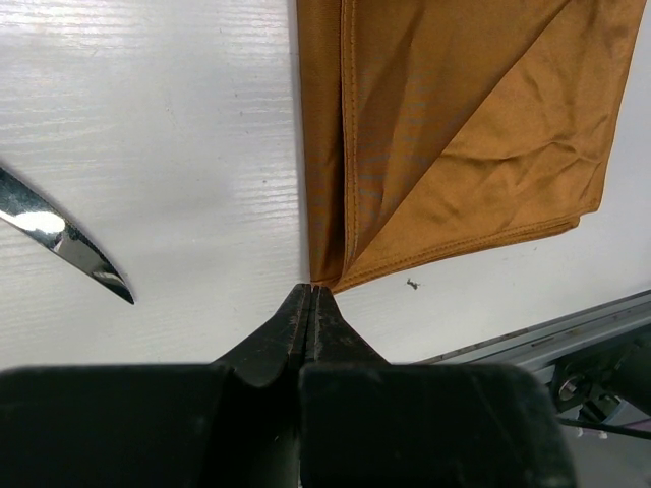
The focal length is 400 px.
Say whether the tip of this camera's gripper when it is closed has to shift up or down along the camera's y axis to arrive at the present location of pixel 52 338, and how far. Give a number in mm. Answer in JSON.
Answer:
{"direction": "down", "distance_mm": 27}

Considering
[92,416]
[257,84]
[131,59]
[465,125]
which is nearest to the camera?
[92,416]

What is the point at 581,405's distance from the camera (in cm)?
42.5

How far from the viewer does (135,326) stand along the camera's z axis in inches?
8.20

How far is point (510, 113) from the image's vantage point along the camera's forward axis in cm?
25.3

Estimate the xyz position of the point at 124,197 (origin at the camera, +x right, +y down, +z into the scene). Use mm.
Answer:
(-95, -24, 184)

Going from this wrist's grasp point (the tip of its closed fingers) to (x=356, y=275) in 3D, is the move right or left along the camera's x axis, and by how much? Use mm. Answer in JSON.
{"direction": "right", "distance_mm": 23}

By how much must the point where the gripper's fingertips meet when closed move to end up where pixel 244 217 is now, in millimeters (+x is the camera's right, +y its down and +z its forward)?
(-38, -34, 61)

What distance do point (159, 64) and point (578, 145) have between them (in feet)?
0.930

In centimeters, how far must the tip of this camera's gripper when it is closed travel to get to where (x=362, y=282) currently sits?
10.6

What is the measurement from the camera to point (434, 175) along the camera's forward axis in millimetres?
249

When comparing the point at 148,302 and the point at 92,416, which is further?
the point at 148,302

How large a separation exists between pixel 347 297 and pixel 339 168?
87mm

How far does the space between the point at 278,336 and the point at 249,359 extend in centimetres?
1.5

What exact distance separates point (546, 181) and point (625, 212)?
117mm

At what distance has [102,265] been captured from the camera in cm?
19.1

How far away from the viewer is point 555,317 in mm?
366

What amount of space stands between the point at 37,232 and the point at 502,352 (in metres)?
0.350

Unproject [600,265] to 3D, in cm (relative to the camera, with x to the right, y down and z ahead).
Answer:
(25.2, 1.5, 36.4)

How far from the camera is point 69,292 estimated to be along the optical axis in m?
0.189

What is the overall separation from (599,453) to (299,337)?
60.3cm

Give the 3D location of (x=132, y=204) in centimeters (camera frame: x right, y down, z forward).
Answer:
(-9.2, -2.1, 18.6)

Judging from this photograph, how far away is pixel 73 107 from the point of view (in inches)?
6.43

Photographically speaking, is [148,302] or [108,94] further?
[148,302]

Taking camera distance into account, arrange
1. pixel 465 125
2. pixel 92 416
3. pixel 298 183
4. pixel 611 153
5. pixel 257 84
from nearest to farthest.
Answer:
pixel 92 416
pixel 257 84
pixel 298 183
pixel 465 125
pixel 611 153

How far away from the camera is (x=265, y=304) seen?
0.774ft

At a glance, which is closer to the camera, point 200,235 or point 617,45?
point 200,235
